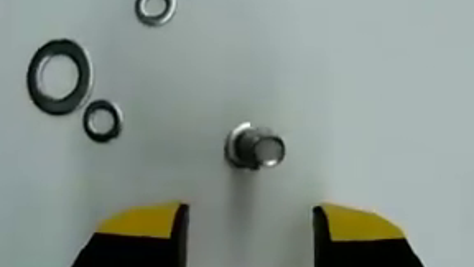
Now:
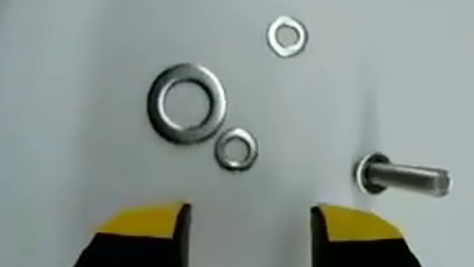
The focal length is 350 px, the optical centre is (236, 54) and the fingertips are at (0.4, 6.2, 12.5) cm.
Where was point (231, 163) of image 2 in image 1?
[98, 132]
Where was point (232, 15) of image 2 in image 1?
out of view
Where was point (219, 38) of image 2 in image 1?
[97, 12]
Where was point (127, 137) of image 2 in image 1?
[19, 116]
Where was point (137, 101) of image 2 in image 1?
[21, 78]
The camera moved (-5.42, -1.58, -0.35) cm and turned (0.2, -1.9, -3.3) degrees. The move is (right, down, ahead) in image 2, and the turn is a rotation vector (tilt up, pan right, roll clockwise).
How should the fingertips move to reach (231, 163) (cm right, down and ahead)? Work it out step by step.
Match in image 1: (98, 132)
Lens distortion: too large to triangulate
Estimated depth ≈ 14.8 cm
Right of the camera = (x − centre x) × depth / focal length = (231 − 236) × 14.8 / 350 = -0.2 cm
Down from the camera = (y − centre y) × depth / focal length = (163 − 54) × 14.8 / 350 = 4.6 cm
From the fingertips = (right, down, depth) − fingertips = (-0.2, 4.6, 14.8) − (0.4, 6.2, 12.5) = (-0.6, -1.6, 2.3) cm
Between the fingers? no
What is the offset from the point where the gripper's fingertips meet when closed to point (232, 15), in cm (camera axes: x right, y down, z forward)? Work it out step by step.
Match in image 1: out of view, so can't triangulate
Estimated depth ≈ 16.5 cm
Right of the camera = (x − centre x) × depth / focal length = (232 − 236) × 16.5 / 350 = -0.2 cm
Down from the camera = (y − centre y) × depth / focal length = (15 − 54) × 16.5 / 350 = -1.8 cm
From the fingertips = (right, down, depth) − fingertips = (-0.2, -1.8, 16.5) − (0.4, 6.2, 12.5) = (-0.6, -8.0, 4.0) cm
Between the fingers? no
